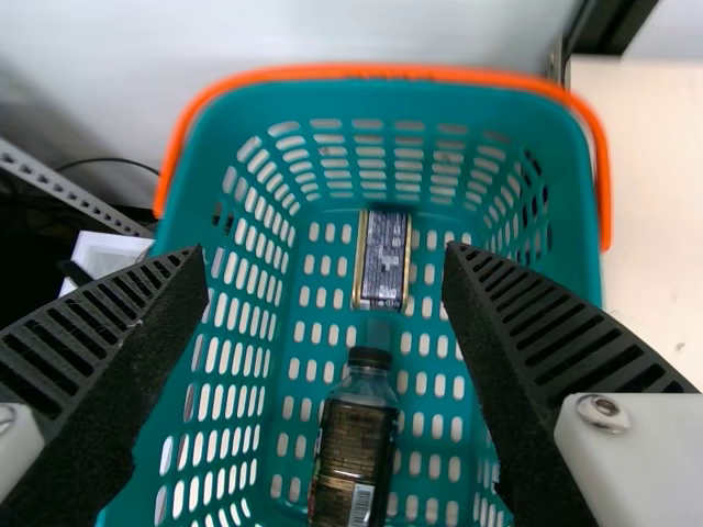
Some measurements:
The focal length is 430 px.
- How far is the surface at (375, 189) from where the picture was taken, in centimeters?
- It's about 41.8 cm away.
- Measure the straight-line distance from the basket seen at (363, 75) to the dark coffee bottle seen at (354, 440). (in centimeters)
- Estimated: 28.1 cm.
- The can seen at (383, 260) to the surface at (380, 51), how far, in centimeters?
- It comes to 20.4 cm.
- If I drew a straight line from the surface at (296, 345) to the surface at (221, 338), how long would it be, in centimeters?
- Around 12.2 cm.
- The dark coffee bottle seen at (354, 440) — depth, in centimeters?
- The depth is 34.3 cm.
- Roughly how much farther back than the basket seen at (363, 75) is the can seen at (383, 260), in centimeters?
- Roughly 9.3 cm farther from the camera.
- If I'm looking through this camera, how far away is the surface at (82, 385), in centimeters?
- I'd estimate 7.8 cm.
